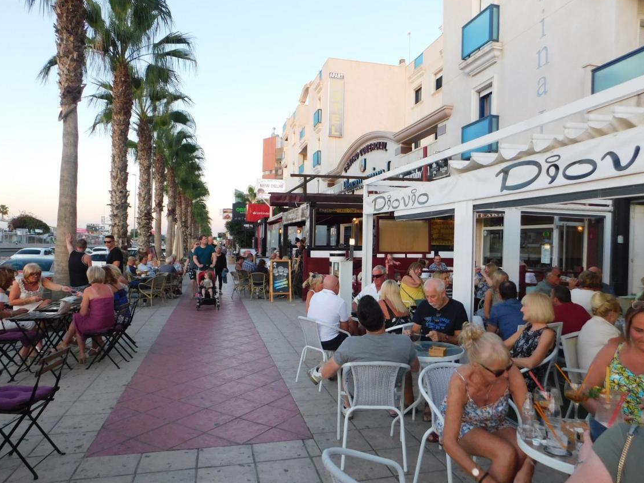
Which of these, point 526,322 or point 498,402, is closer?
point 498,402

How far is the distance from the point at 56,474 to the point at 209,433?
1126 millimetres

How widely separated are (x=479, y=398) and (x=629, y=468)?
119cm

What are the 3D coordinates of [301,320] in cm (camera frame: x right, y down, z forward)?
(-23, 90, 506)

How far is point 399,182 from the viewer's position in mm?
8193

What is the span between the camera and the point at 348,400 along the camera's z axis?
4005 mm

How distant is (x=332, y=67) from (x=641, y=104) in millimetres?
20307

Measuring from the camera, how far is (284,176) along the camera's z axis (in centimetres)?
4540

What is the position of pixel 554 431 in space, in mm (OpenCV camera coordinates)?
(1159, 948, 2237)

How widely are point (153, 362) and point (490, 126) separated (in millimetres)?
9607

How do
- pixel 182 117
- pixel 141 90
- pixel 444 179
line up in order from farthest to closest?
pixel 182 117 > pixel 141 90 > pixel 444 179

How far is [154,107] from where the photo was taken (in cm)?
1794

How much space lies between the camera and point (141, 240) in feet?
57.2

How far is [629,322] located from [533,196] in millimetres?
1665

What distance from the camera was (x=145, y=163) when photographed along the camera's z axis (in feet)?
61.1

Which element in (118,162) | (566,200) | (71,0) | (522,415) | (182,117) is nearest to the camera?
(522,415)

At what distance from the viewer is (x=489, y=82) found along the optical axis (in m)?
12.1

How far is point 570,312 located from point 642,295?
96cm

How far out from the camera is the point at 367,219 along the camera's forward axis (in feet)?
25.0

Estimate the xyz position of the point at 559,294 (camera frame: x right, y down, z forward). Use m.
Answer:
(2.44, 0.55, 4.64)

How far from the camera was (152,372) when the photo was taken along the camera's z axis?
5.61 metres

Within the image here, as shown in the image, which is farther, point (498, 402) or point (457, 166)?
point (457, 166)
